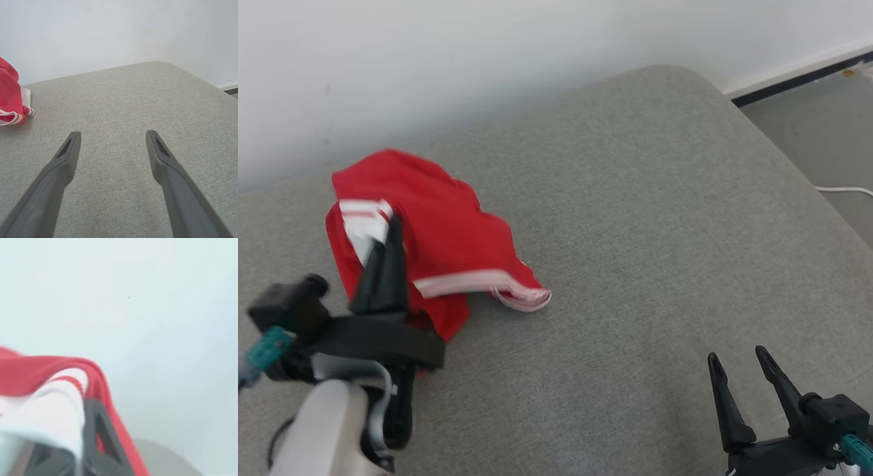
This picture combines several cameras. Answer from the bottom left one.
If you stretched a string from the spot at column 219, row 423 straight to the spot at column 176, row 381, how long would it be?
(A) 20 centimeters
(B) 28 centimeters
B

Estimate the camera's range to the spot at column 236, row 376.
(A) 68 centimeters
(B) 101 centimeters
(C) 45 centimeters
B

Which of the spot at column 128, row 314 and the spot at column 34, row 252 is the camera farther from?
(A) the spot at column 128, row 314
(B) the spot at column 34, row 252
A

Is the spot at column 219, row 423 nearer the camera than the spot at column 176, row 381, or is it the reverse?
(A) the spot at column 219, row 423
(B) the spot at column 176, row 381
B

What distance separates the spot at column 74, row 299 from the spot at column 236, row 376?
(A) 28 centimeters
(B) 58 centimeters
B

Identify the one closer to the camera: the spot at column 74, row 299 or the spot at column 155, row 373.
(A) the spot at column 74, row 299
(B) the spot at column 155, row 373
A

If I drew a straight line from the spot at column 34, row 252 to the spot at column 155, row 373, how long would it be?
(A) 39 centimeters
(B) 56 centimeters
A

